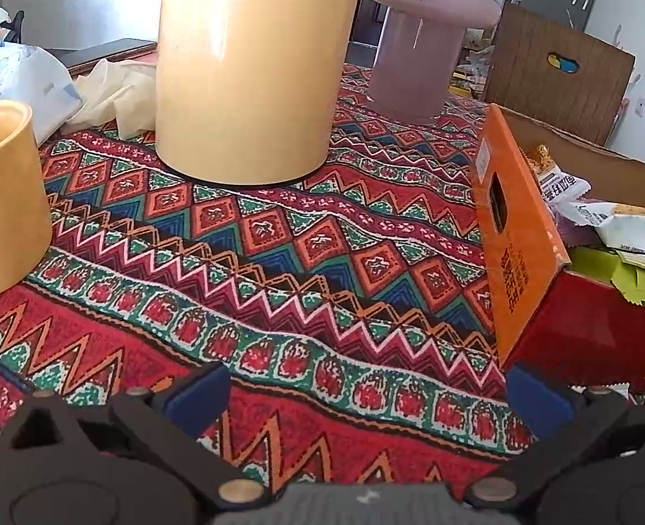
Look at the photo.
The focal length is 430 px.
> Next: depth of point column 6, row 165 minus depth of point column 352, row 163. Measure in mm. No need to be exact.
-175
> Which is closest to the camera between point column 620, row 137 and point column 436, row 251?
point column 436, row 251
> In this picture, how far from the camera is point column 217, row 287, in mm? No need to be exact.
213
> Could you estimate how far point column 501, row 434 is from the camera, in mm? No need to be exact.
168
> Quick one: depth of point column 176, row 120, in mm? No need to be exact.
268
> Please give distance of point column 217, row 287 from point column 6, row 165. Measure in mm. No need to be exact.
126
